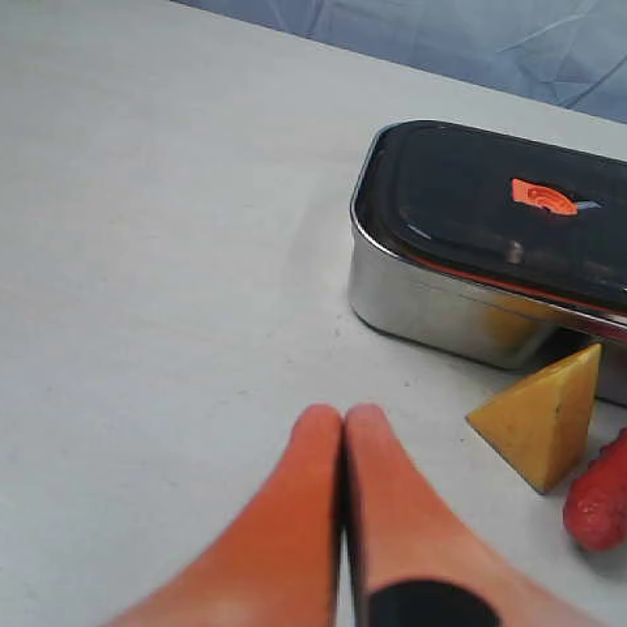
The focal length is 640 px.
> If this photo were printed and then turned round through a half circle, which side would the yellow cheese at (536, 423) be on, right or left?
left
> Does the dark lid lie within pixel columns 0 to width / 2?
no
